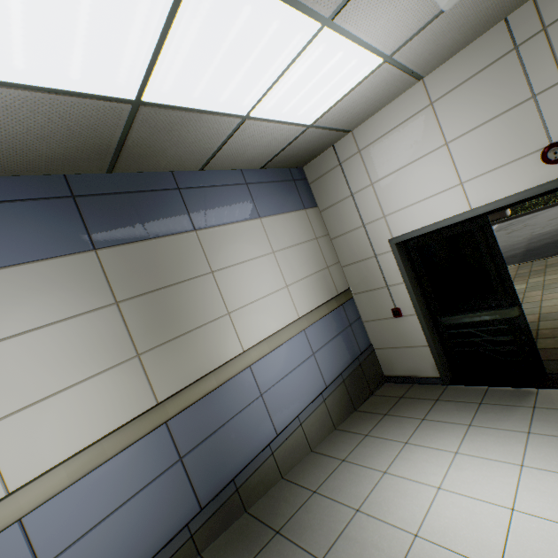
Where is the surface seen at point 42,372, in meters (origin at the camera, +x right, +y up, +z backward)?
(-1.73, -0.68, -2.09)

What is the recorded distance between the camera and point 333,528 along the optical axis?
2.31 metres

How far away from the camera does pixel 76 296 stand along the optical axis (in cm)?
233

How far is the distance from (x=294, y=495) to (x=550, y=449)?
232 cm

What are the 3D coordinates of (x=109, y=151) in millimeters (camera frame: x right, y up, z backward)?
(-1426, 1069, -2388)

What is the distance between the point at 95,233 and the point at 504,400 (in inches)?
186

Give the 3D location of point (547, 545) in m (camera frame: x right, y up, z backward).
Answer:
(1.65, -1.64, -1.74)

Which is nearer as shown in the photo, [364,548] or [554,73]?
[364,548]

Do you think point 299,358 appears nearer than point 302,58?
No

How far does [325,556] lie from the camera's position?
2.10 meters

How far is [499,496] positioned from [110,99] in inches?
157

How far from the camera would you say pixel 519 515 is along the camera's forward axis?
1.97m

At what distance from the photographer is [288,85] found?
2429 mm

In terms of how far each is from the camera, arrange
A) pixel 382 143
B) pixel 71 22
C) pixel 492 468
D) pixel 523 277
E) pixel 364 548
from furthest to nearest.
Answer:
pixel 523 277, pixel 382 143, pixel 492 468, pixel 364 548, pixel 71 22

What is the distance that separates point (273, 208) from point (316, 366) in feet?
7.53

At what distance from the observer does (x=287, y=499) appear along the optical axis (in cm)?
280

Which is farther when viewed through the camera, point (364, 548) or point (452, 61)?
point (452, 61)

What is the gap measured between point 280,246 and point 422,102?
2.44 metres

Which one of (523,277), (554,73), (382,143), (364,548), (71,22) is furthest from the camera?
(523,277)

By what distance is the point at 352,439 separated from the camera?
11.3 feet

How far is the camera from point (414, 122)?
3469 millimetres

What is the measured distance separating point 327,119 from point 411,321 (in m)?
3.03

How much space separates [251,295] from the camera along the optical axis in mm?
3468
